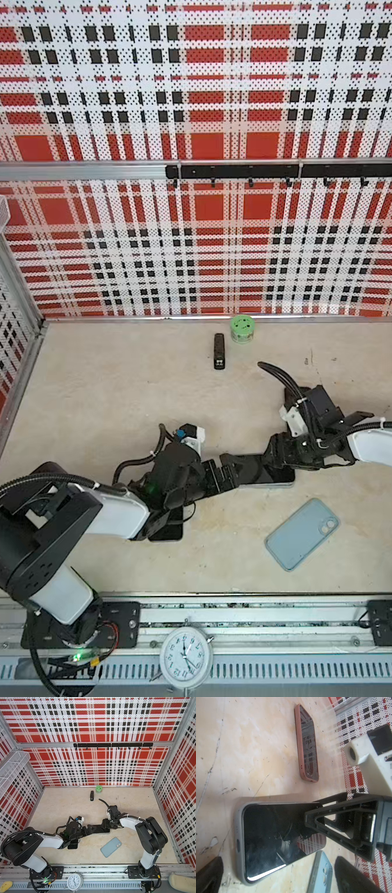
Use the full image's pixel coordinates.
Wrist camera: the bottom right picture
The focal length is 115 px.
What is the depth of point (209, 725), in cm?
10.6
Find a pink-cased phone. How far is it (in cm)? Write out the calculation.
Pixel: (307, 745)
Edges: (302, 706), (310, 781)
Apparent span = sqrt((310 - 302)^2 + (781 - 706)^2) = 75 px
Actual span: about 15.0 cm
Depth = focal length * actual span / apparent span = 115 * 15.0 / 75 = 23.0 cm
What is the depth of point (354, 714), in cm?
60.0
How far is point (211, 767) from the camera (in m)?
0.10
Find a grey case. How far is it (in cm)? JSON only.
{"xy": [239, 838], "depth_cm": 10.8}
